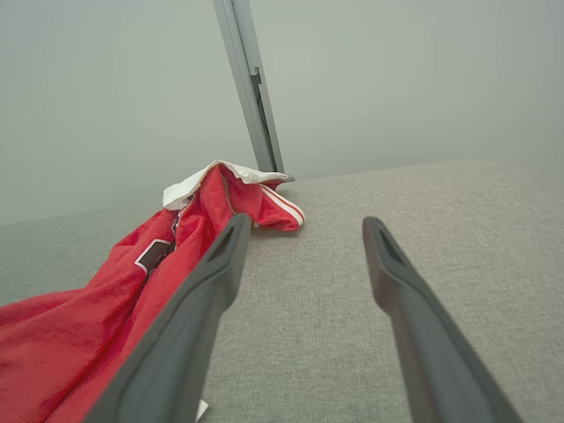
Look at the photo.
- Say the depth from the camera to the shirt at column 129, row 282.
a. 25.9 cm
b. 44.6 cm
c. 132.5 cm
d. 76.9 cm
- a
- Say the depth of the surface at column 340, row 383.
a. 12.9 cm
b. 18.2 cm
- b
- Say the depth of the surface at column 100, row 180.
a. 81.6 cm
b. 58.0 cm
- a
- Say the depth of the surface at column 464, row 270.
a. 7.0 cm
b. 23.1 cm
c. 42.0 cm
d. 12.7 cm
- b
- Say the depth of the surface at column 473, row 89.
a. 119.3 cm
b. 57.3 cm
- b
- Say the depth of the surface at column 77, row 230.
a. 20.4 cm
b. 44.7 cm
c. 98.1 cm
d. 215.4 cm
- b
